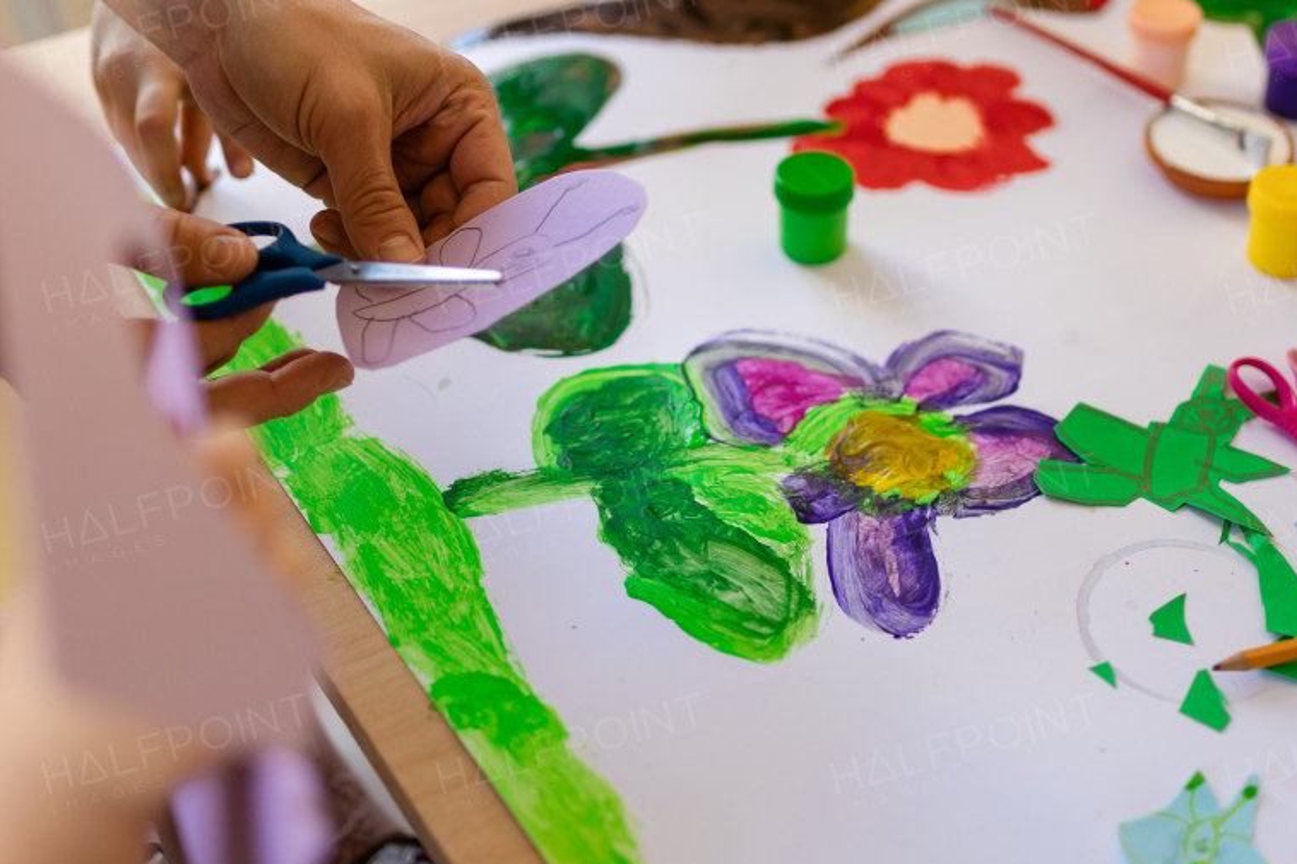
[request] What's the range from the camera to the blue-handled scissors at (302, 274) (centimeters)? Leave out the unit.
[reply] 71.9
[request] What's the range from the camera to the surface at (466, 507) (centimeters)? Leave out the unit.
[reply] 74.2
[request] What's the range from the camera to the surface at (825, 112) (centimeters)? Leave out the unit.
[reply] 95.3
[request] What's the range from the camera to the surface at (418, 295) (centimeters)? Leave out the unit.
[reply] 74.3
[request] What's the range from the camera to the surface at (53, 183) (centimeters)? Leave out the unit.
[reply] 49.4
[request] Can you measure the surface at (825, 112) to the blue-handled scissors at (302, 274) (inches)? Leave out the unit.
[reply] 12.2
